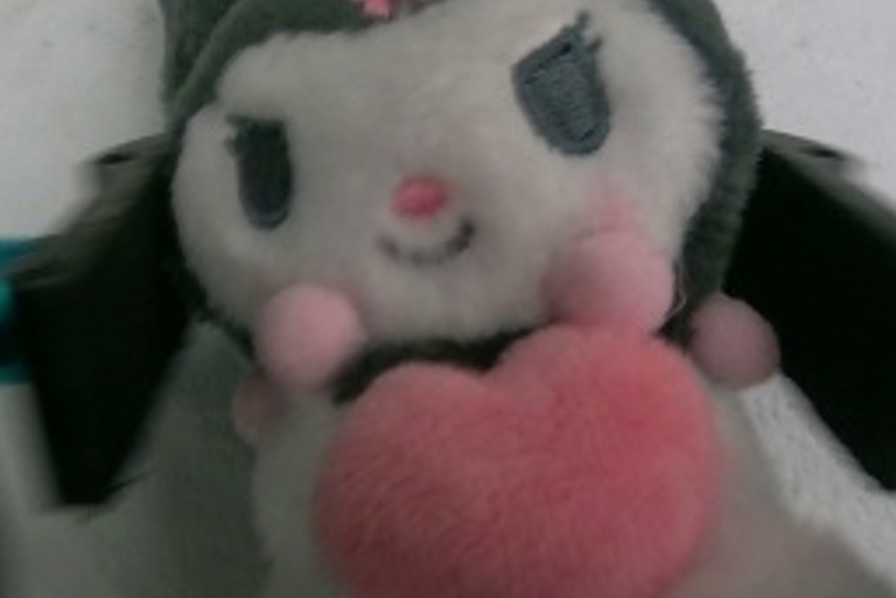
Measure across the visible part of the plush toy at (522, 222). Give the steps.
Real span ≈ 5.1 cm
Endpoints: (183, 249), (742, 206)
Apparent span = √((742 − 183)² + (249 − 206)²) = 561 px
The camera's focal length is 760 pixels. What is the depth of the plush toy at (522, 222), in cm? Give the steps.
Distance = focal length × real span / apparent span = 760 × 5.1 / 561 = 6.9 cm
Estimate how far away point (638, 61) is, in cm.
6.8
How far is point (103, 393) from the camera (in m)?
0.07
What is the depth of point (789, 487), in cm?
10.5
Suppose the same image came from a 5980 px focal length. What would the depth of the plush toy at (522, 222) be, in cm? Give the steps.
Distance = focal length × real span / apparent span = 5980 × 5.1 / 561 = 54.4 cm
